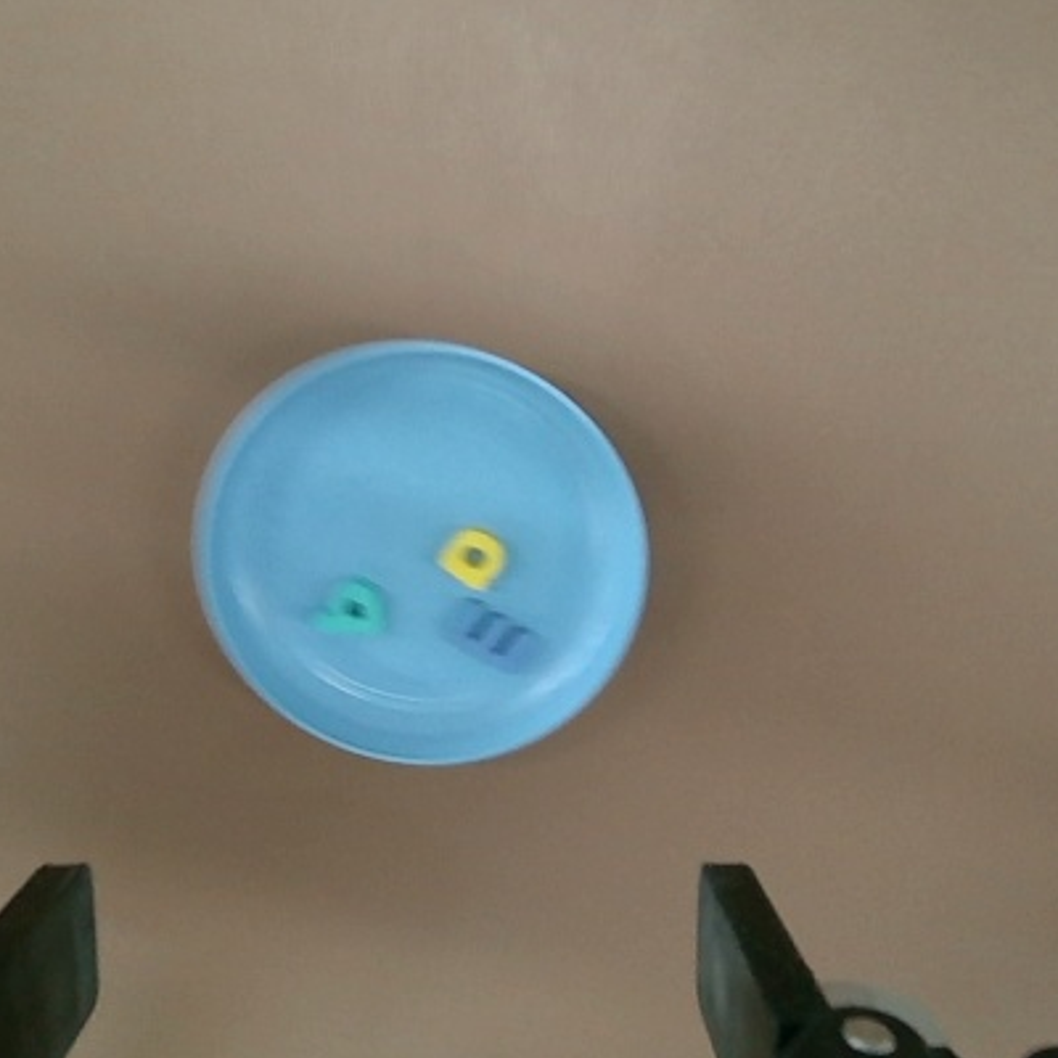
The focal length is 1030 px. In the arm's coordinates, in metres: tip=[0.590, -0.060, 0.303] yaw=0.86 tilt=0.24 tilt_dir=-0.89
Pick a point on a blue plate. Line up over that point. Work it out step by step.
Blue plate: at (421, 540)
Where the gripper would land: (468, 420)
Error right in the image ≈ -0.023 m
Error up in the image ≈ -0.056 m
Image right, in the arm's axes = (cos(yaw), sin(yaw)) = (cos(0.86), sin(0.86)) = (0.652, 0.758)
Image up, in the arm's axes = (-sin(yaw), cos(yaw)) = (-0.758, 0.652)
Move = error right × image right + error up × image up = -0.023 × (0.652, 0.758) + (-0.056) × (-0.758, 0.652) = (0.027, -0.054) m
Goal = tip + move = (0.590, -0.060) + (0.027, -0.054) = (0.617, -0.114) m
Length of the move = √(0.027² + (-0.054)²) = 0.060 m
Lined up before the move (within 0.02 m)? 0.060 ≥ 0.02, so no
